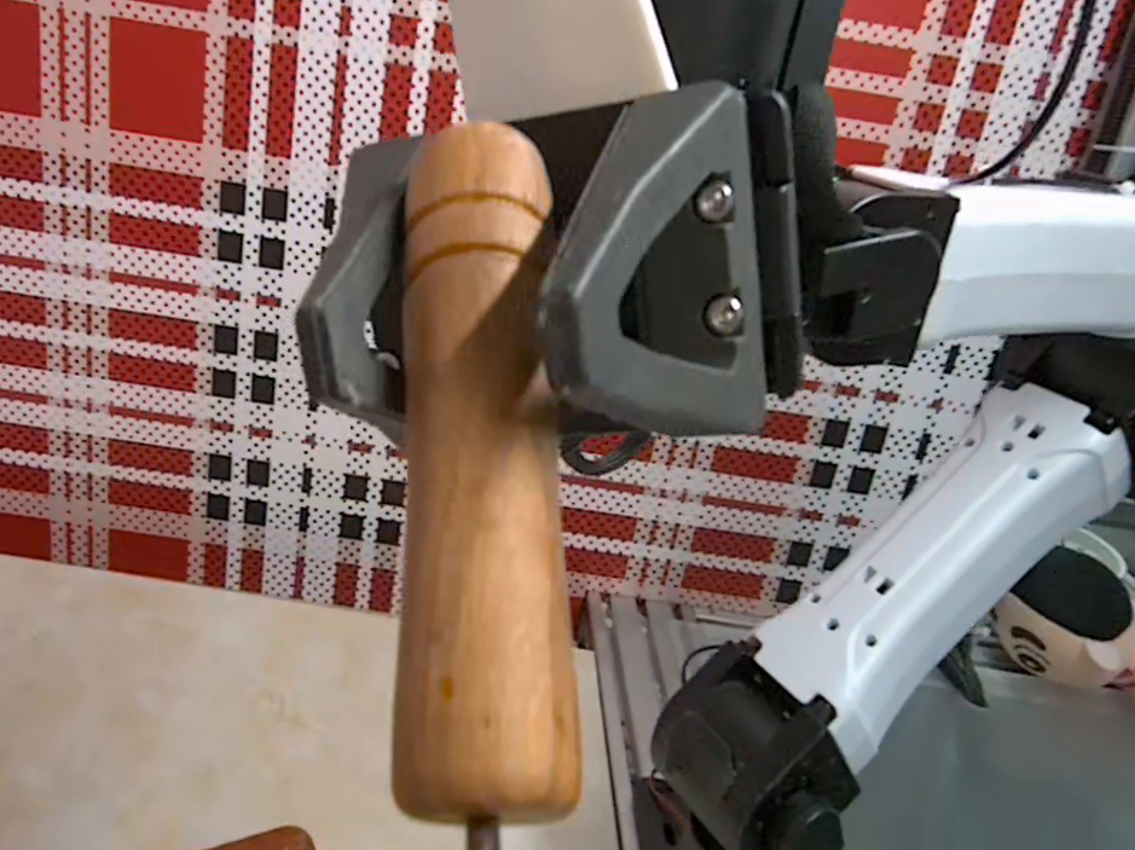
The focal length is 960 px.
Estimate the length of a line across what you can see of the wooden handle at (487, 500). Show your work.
Physical span ≈ 11.0 cm
Endpoints: (487, 124), (487, 816)
Span in pixels = 816 − 124 = 692 px
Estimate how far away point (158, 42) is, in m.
0.67
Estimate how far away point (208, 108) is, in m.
0.68
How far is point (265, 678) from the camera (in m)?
0.64
